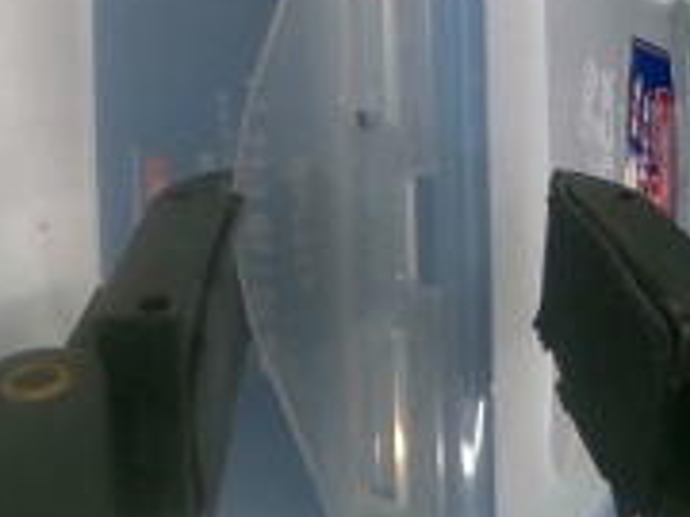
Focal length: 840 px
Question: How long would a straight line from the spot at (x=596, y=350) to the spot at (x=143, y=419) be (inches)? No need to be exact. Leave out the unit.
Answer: 2

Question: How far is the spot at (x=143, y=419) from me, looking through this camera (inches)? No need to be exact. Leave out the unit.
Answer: 3

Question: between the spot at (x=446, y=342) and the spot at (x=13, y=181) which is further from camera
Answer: spot at (x=13, y=181)

